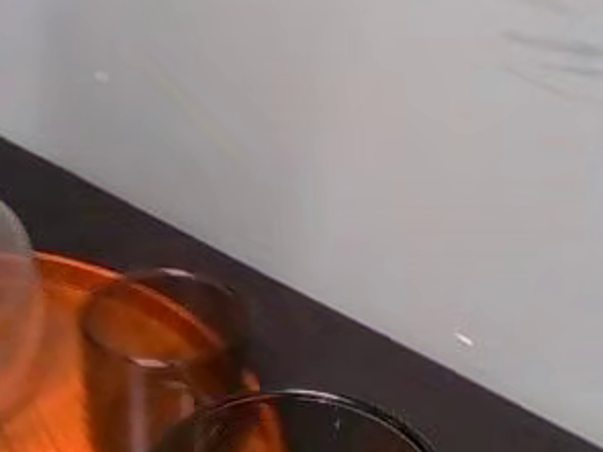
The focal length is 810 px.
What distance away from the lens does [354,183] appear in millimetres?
424

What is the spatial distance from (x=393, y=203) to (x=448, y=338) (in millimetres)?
74

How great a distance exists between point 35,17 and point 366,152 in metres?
0.30

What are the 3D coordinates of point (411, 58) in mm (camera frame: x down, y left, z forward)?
(-78, -51, 382)

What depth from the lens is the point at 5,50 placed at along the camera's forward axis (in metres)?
0.61

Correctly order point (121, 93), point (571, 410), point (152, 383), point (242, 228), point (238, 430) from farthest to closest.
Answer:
point (121, 93), point (242, 228), point (571, 410), point (152, 383), point (238, 430)

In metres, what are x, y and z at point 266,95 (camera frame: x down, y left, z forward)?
(-0.071, 0.019, 0.447)

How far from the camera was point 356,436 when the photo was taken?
0.18 meters

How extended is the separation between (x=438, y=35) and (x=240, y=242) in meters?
0.18

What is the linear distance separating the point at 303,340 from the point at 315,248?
61 millimetres

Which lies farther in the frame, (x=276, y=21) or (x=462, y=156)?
(x=276, y=21)

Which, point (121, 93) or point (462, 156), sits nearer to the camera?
point (462, 156)

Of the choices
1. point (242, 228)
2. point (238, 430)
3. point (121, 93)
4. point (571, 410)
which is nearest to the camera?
point (238, 430)

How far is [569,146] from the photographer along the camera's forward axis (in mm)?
344

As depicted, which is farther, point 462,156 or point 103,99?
point 103,99

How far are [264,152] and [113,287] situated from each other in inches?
6.43

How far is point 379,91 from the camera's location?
0.40 metres

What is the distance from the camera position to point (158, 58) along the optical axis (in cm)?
49.9

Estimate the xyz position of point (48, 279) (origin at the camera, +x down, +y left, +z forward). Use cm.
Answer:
(2.9, 13.6, 42.5)

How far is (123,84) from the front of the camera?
528 millimetres

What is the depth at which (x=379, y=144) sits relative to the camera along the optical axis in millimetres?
407

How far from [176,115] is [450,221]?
19.7 cm

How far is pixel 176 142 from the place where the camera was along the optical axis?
509 millimetres
